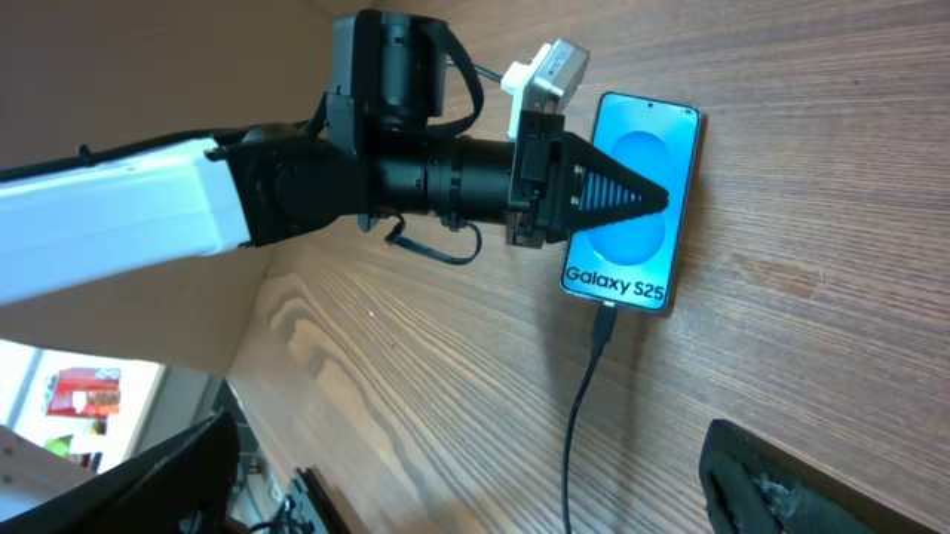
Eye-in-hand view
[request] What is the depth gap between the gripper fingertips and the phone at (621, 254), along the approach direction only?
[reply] That'd be 219 mm.
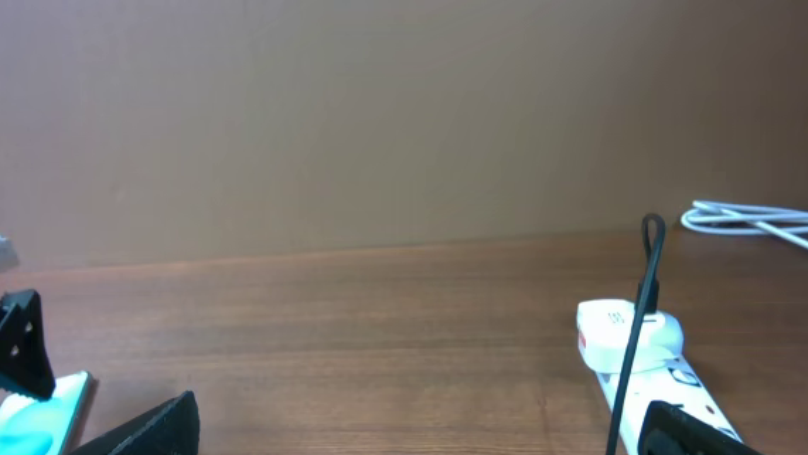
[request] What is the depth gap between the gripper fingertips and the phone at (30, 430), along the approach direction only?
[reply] That'd be 200 mm.
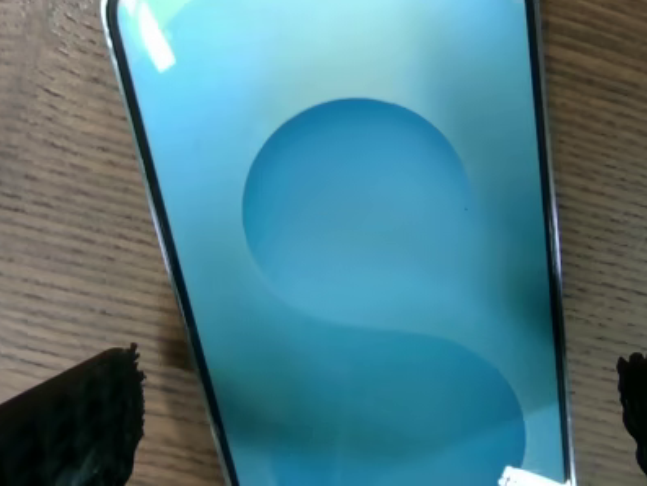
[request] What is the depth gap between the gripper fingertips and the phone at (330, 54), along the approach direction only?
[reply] That'd be 20 mm.
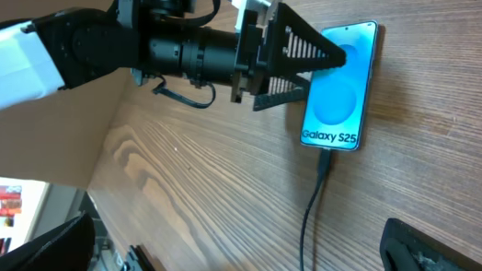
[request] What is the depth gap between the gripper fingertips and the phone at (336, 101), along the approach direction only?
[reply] That'd be 242 mm.
